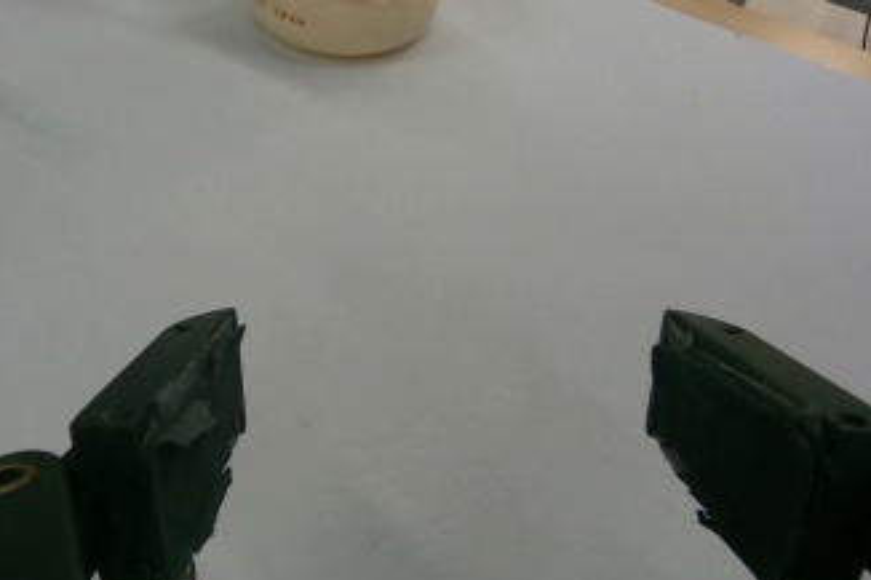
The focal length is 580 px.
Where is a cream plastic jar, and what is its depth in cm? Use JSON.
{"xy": [335, 28], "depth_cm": 27.7}
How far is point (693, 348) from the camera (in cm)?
8.6
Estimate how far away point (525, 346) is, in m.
0.199
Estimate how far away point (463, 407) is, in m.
0.183
